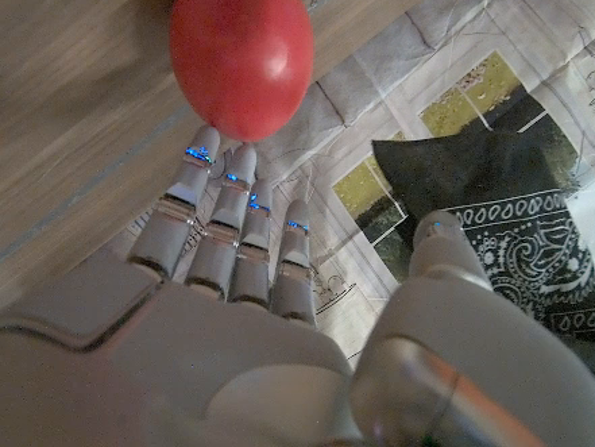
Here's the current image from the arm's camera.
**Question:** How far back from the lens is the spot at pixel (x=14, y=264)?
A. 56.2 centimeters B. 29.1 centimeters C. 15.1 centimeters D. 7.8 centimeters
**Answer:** B

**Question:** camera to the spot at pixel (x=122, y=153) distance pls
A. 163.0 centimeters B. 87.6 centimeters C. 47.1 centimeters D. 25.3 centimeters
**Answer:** D

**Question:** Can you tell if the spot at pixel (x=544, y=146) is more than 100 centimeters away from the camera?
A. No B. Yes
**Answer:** A

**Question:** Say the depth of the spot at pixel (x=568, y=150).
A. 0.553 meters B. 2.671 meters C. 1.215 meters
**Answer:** A

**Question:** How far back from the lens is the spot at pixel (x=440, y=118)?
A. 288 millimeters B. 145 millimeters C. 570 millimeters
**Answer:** C

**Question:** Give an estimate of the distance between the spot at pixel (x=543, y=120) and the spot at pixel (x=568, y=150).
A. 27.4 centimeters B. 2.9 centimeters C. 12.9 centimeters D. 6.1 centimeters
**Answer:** D

